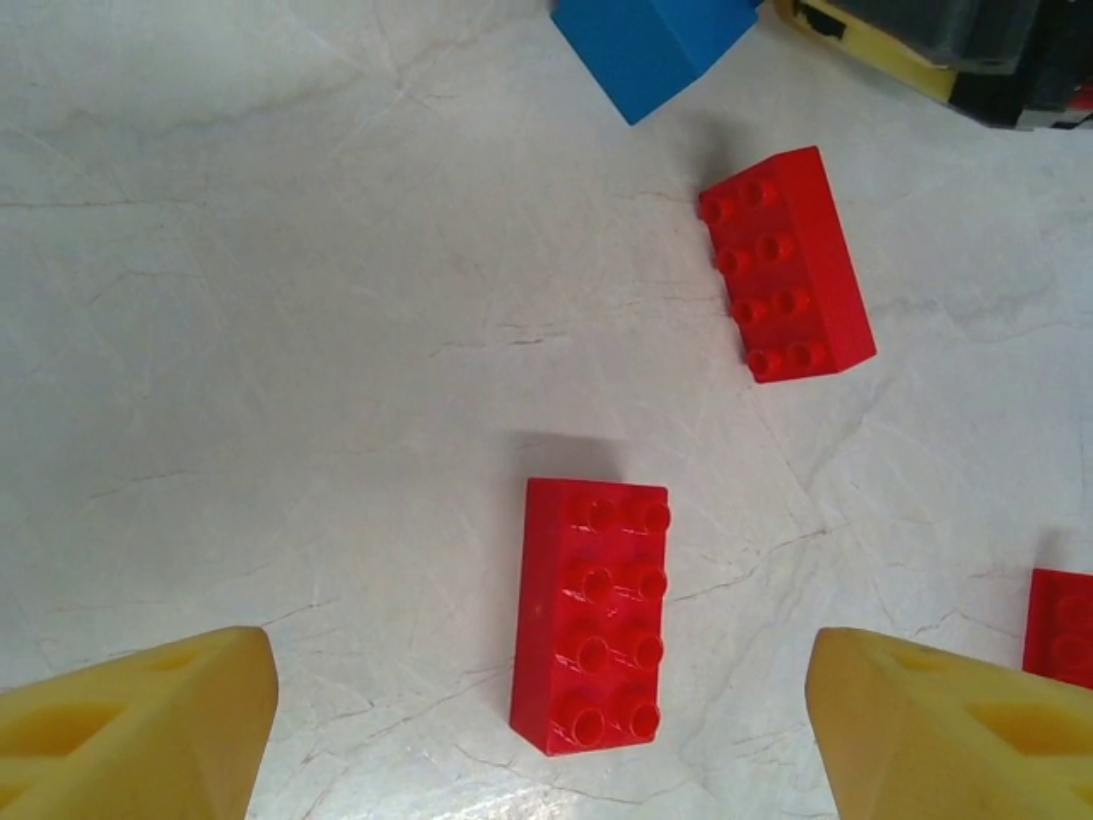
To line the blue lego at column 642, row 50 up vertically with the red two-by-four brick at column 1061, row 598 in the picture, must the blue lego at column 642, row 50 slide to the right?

yes

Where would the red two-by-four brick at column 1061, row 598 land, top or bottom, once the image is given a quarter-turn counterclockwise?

top

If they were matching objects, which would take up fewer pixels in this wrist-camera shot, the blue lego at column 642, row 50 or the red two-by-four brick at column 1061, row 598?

the red two-by-four brick

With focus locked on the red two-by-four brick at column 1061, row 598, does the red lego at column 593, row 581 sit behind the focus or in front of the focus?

in front of the focus

